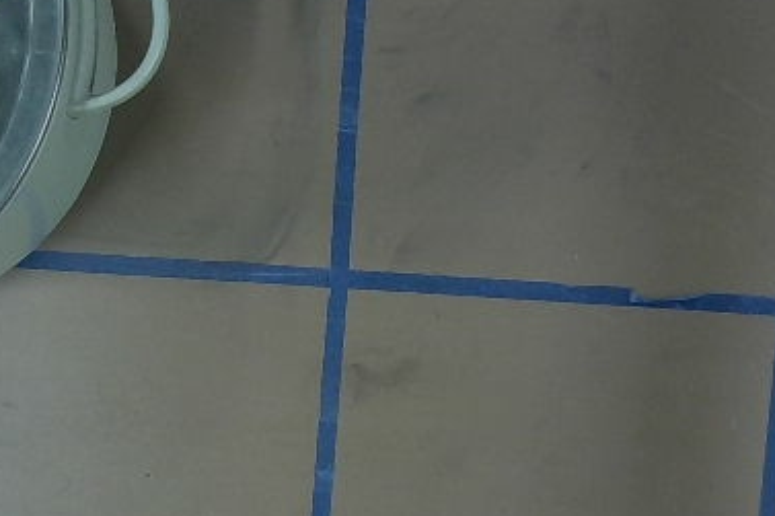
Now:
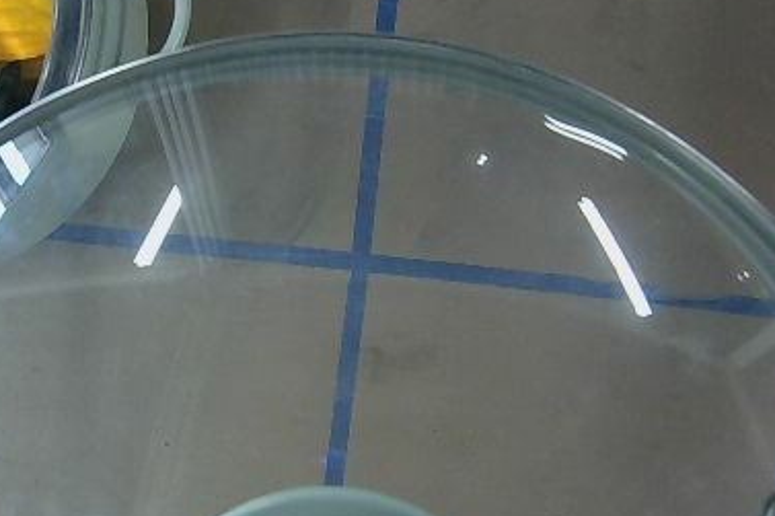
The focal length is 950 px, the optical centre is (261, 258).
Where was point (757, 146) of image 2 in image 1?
[722, 149]
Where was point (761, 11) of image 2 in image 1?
[719, 17]
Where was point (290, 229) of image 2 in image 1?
[268, 248]
